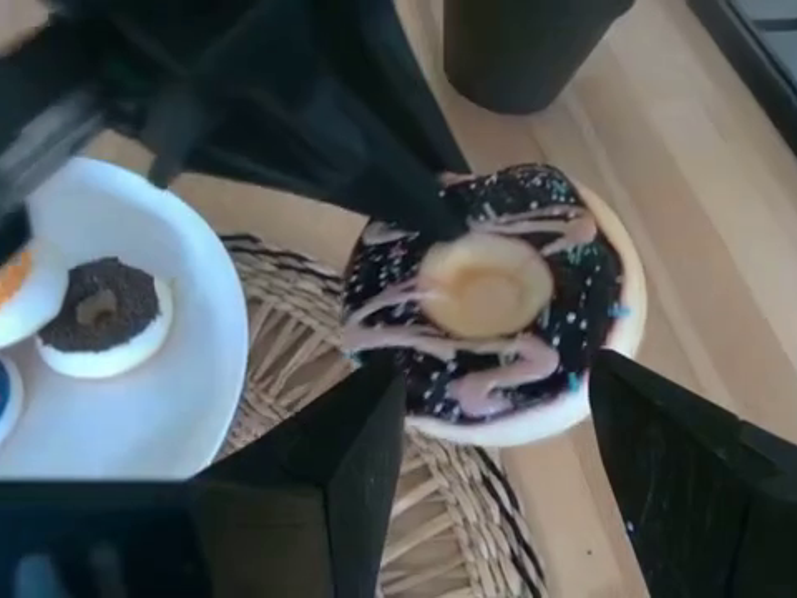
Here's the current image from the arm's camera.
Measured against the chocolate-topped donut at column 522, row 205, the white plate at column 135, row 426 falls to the left in the image.
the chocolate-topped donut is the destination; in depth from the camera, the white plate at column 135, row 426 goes closer
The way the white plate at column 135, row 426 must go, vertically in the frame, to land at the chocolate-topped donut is up.
